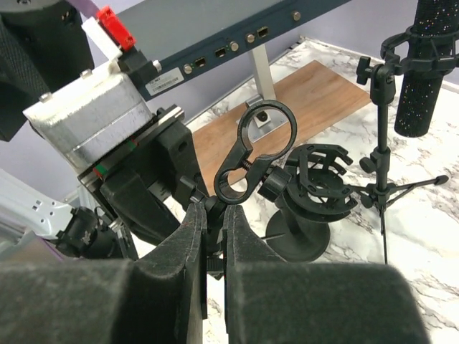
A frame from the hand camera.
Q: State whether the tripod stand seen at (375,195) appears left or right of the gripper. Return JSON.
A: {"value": "right"}
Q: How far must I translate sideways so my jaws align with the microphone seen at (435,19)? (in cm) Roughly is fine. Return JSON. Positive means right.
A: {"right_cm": 21}
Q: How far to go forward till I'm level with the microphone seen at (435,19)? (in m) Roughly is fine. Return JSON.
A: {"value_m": 0.21}
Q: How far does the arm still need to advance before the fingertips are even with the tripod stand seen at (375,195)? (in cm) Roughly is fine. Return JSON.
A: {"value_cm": 16}
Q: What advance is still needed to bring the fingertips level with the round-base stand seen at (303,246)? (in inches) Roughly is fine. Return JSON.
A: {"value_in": 5}
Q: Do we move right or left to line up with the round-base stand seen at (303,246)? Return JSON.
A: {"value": "right"}
